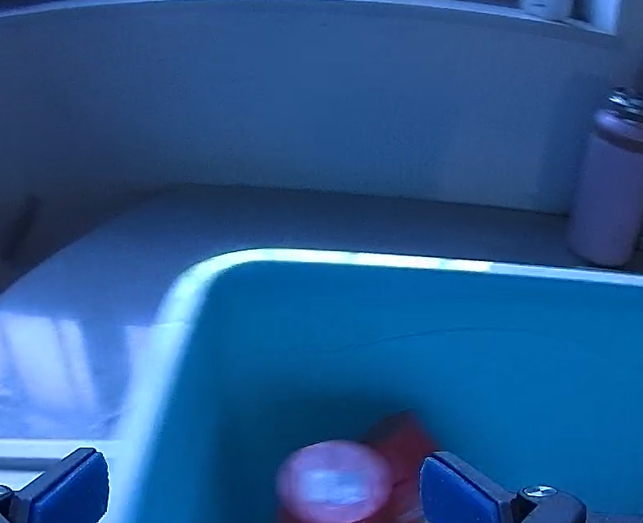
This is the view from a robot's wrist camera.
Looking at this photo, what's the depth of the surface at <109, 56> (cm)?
The depth is 67.5 centimeters.
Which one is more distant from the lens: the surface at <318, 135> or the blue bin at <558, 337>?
The surface at <318, 135> sits farther back.
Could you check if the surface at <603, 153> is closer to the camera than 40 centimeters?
No
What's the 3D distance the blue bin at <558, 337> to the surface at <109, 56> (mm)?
About 599 millimeters apart.
